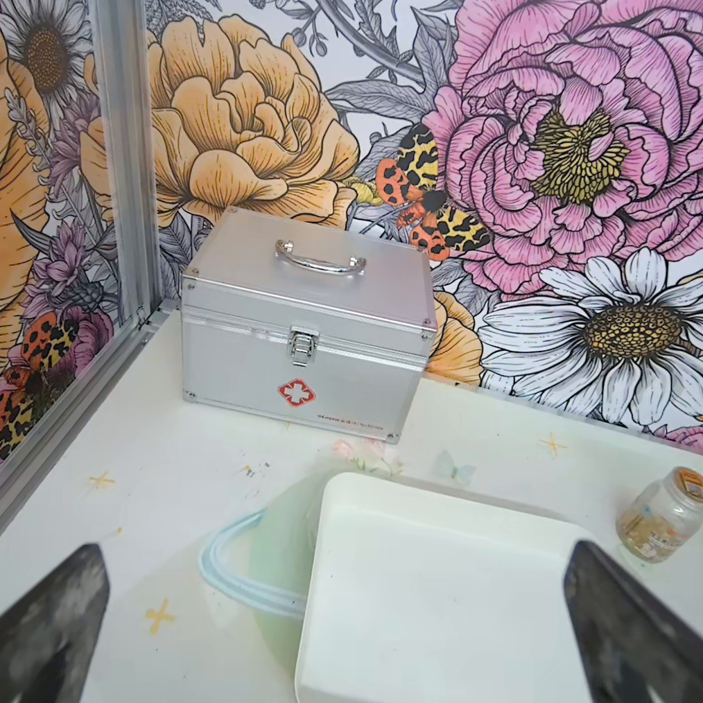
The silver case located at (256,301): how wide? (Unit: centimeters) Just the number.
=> 25
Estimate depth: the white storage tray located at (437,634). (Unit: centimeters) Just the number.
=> 39
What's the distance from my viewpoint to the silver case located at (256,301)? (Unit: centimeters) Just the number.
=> 45
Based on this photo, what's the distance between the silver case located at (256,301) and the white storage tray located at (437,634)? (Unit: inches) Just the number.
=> 12
